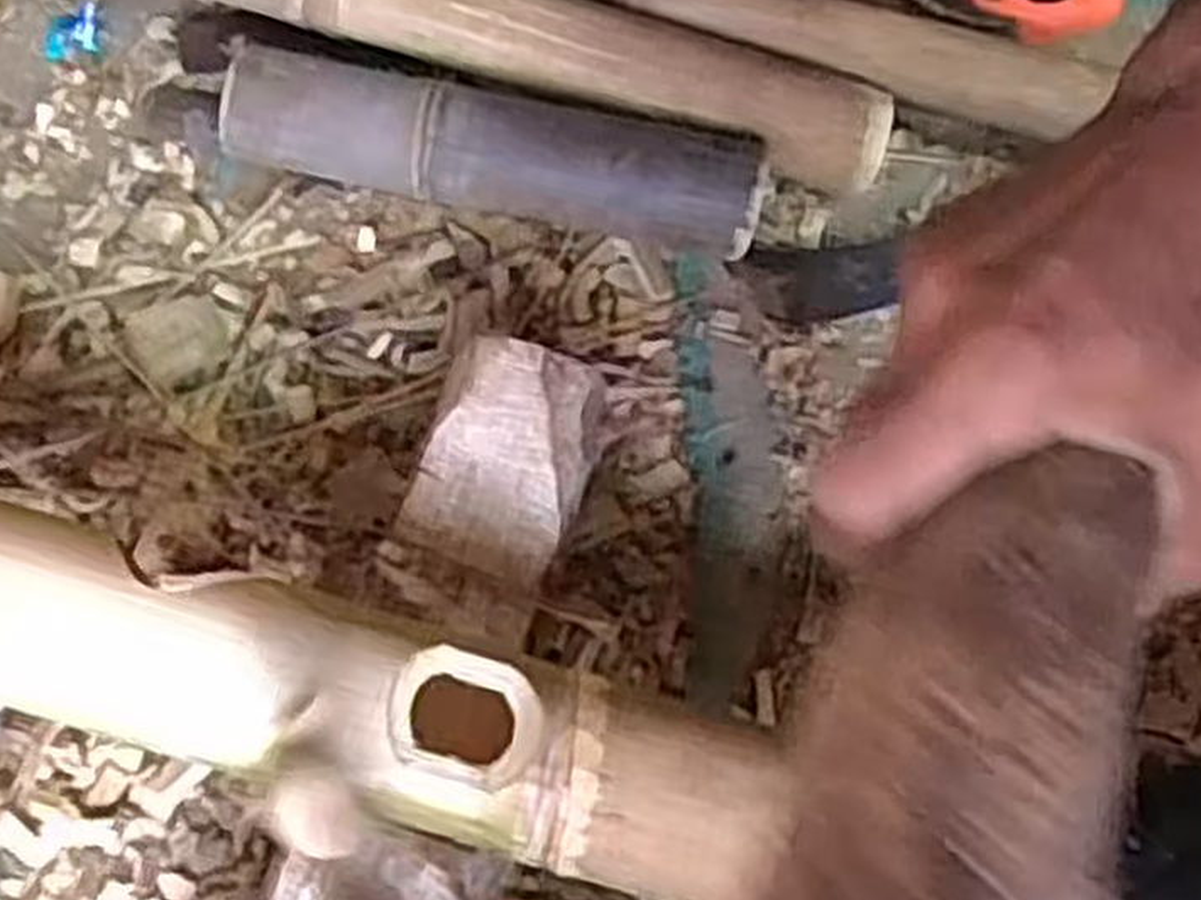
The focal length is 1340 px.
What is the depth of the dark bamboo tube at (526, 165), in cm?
66.5
